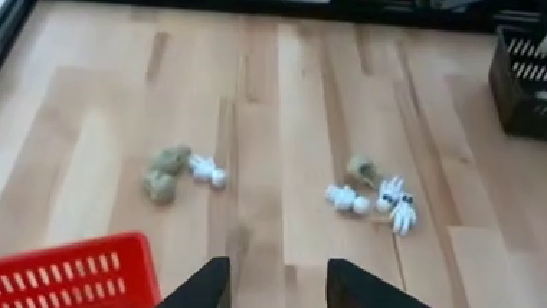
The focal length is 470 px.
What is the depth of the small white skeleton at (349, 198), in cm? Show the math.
Real size ≈ 3.3 cm
Edge pixels: (326, 194), (368, 203)
Size in pixels = √((368 − 326)² + (203 − 194)²) = 43 px
Depth = focal length × real size ÷ size in pixels = 470 × 3.3 ÷ 43 = 36.1 cm
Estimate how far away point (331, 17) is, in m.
0.530
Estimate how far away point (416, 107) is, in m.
0.452
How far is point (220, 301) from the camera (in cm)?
8.2
